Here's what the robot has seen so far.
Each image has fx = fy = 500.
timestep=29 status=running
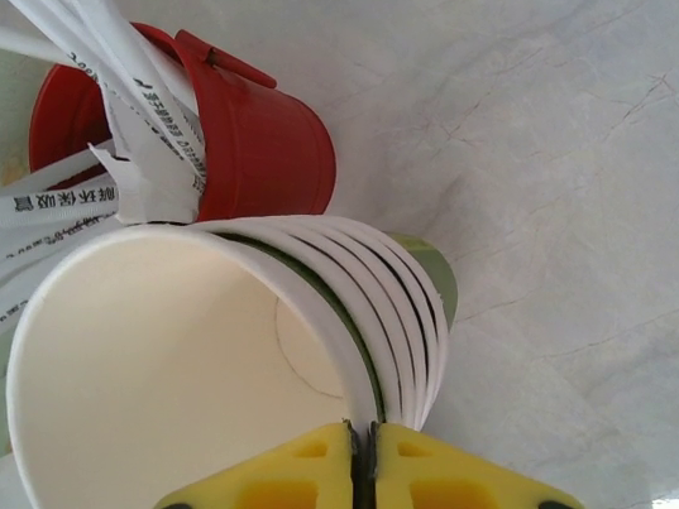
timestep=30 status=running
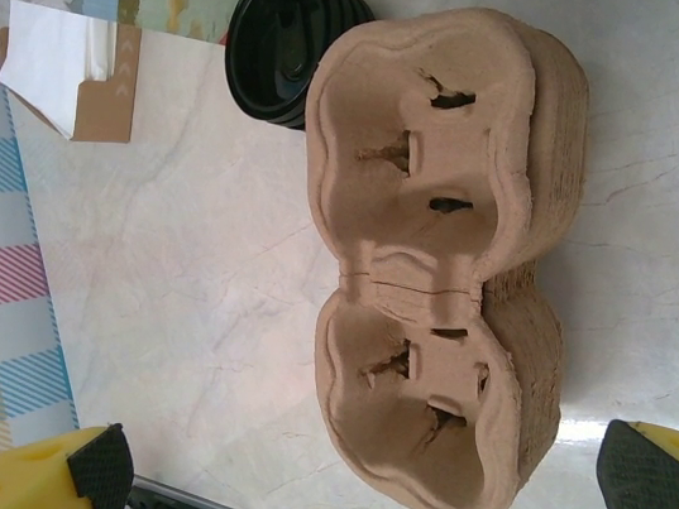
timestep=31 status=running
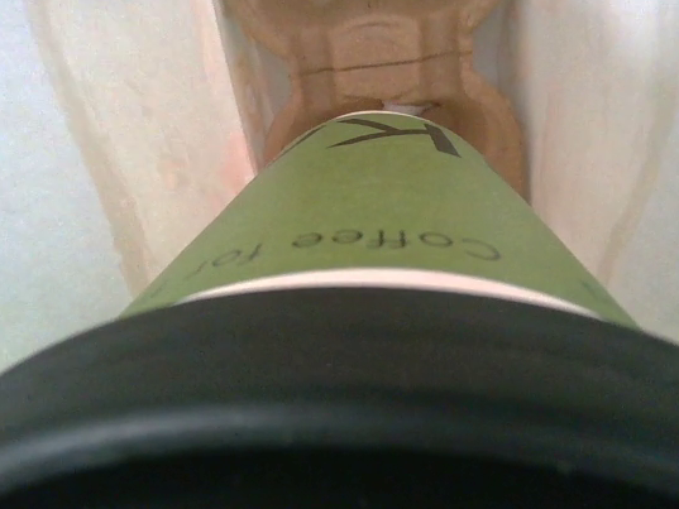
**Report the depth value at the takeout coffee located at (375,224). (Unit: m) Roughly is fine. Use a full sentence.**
The distance from the camera to the takeout coffee located at (375,224) comes out to 0.06 metres.

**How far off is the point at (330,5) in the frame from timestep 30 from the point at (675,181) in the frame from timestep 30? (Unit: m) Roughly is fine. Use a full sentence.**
The Euclidean distance from the point at (675,181) in the frame from timestep 30 to the point at (330,5) in the frame from timestep 30 measures 0.19 metres.

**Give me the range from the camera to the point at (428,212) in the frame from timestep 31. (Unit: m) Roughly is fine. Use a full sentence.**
Relative to the camera, the point at (428,212) in the frame from timestep 31 sits at a depth of 0.07 metres.

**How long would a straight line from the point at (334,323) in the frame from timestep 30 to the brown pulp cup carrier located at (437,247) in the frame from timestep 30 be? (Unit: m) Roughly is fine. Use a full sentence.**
In the real scene, the point at (334,323) in the frame from timestep 30 and the brown pulp cup carrier located at (437,247) in the frame from timestep 30 are separated by 0.07 metres, point to point.

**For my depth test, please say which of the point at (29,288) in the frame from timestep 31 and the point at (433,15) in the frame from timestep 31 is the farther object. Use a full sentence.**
Between the point at (29,288) in the frame from timestep 31 and the point at (433,15) in the frame from timestep 31, the one lying at greater depth is the point at (29,288) in the frame from timestep 31.

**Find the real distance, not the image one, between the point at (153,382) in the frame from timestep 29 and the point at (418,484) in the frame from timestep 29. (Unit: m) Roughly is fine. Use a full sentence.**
The point at (418,484) in the frame from timestep 29 lies at a distance from the point at (153,382) in the frame from timestep 29 of about 0.10 metres.

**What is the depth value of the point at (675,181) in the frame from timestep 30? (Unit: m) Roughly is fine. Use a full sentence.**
The point at (675,181) in the frame from timestep 30 sits 0.22 metres from the camera.

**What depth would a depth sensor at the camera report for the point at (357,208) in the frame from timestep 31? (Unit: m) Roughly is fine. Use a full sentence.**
The distance between the lens and the point at (357,208) in the frame from timestep 31 is 0.07 metres.

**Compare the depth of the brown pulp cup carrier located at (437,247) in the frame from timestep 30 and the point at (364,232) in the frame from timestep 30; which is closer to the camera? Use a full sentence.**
Between the brown pulp cup carrier located at (437,247) in the frame from timestep 30 and the point at (364,232) in the frame from timestep 30, the one closer to the camera is the brown pulp cup carrier located at (437,247) in the frame from timestep 30.

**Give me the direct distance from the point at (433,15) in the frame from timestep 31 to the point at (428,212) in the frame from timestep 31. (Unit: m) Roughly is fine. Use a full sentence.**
In the real scene, the point at (433,15) in the frame from timestep 31 and the point at (428,212) in the frame from timestep 31 are separated by 0.16 metres, point to point.

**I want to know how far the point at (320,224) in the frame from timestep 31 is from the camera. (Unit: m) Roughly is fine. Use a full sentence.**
The distance between the lens and the point at (320,224) in the frame from timestep 31 is 0.07 metres.

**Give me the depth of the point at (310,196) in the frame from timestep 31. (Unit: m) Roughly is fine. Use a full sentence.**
The photo places the point at (310,196) in the frame from timestep 31 at a depth of 0.08 metres.

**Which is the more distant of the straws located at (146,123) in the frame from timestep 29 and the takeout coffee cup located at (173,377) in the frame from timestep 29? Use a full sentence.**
Of the straws located at (146,123) in the frame from timestep 29 and the takeout coffee cup located at (173,377) in the frame from timestep 29, the one farther from the camera is the straws.

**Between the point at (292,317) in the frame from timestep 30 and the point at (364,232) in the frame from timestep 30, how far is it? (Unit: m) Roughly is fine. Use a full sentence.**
The point at (364,232) in the frame from timestep 30 and the point at (292,317) in the frame from timestep 30 sit about 0.19 metres from each other.

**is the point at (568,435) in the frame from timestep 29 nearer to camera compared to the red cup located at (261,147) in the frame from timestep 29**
no

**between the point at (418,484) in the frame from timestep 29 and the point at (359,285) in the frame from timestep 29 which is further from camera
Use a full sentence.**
Looking at the point at (418,484) in the frame from timestep 29 and the point at (359,285) in the frame from timestep 29, the one further back is the point at (359,285) in the frame from timestep 29.

